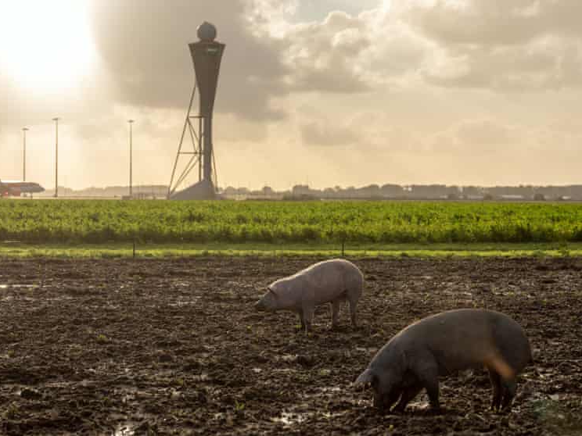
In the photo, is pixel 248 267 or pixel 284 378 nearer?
pixel 284 378

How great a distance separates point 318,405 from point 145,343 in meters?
4.96

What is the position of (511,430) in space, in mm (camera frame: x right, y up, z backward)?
(2477, -2389, -8286)

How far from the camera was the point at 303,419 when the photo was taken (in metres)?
9.14

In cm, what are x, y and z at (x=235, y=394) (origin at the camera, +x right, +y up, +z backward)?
(-76, -244, -1018)

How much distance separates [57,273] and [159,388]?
15.8 m

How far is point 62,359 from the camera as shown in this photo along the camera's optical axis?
12.4 m

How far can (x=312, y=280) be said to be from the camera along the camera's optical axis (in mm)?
14247

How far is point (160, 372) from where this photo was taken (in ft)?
37.9

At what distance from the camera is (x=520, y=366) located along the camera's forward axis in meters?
9.11

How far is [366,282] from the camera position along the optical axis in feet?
73.7

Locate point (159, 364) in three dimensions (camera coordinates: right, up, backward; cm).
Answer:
(-214, -239, -1206)

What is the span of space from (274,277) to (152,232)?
61.6ft

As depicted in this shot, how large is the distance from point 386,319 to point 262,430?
7.52 metres

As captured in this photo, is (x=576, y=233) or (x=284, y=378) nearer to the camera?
(x=284, y=378)

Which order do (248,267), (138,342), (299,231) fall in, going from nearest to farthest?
1. (138,342)
2. (248,267)
3. (299,231)

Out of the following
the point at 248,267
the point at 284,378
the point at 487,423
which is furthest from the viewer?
the point at 248,267

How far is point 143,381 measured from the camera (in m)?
11.0

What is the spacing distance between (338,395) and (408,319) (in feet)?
19.2

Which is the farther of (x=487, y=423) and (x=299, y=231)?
(x=299, y=231)

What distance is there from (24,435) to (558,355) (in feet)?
28.0

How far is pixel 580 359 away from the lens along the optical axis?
12098 mm

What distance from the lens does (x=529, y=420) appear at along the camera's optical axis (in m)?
8.71
